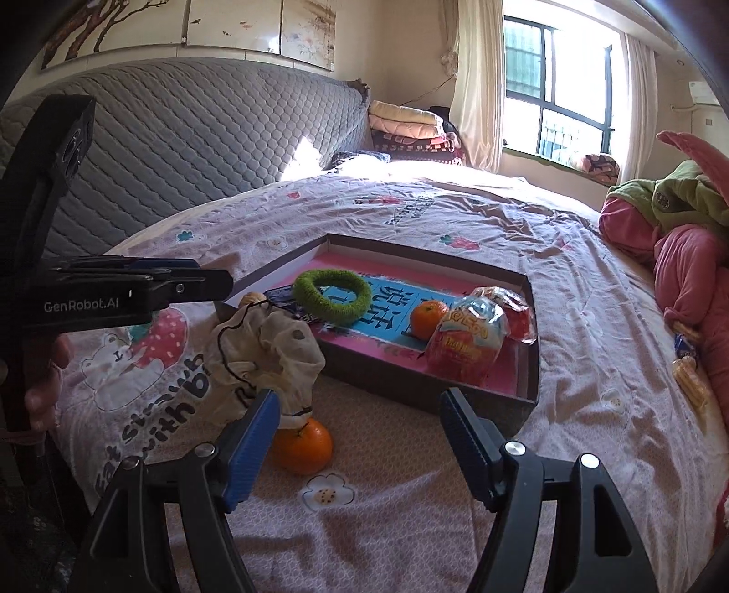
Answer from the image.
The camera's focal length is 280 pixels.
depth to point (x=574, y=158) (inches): 75.2
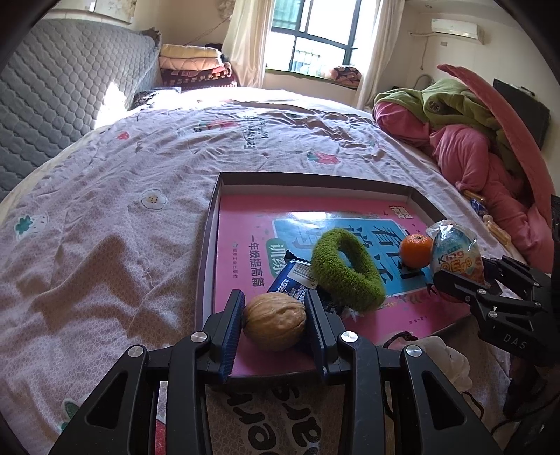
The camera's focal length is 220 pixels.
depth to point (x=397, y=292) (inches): 6.8
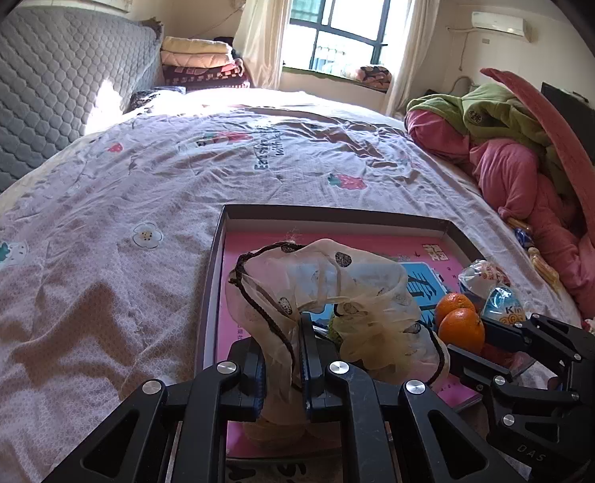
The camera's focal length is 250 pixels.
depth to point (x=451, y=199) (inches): 17.8
